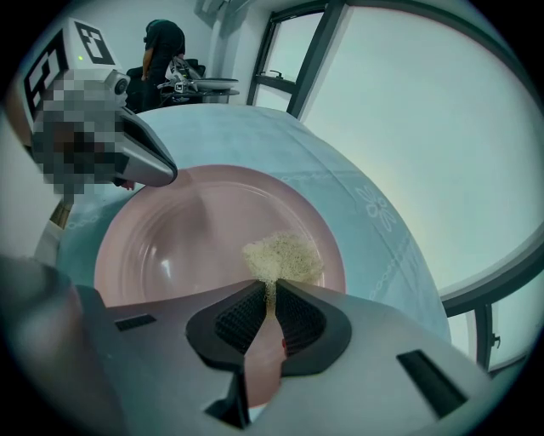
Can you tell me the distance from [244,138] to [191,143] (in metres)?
0.129

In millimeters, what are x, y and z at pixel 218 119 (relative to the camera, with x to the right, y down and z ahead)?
(-169, -312, 336)

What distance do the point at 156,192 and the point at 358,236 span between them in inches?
12.48

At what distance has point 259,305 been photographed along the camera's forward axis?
0.307 ft

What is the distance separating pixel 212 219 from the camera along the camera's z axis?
14.9cm

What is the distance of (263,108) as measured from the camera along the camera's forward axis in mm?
547

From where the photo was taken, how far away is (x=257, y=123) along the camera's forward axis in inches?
15.12

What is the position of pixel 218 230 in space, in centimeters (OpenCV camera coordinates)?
(-6.3, 1.6, 14.4)

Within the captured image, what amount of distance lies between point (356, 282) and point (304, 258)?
0.352 feet

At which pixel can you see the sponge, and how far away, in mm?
[284,254], 131 mm

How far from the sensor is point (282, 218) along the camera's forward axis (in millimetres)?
172

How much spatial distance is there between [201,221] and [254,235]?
66 millimetres

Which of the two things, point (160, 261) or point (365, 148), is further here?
point (365, 148)

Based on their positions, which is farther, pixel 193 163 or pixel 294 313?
pixel 193 163

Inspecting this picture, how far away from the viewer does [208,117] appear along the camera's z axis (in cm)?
33.5

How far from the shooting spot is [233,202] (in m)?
0.168

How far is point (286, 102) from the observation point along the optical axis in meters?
0.968

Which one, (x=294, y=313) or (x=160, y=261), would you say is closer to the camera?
(x=294, y=313)
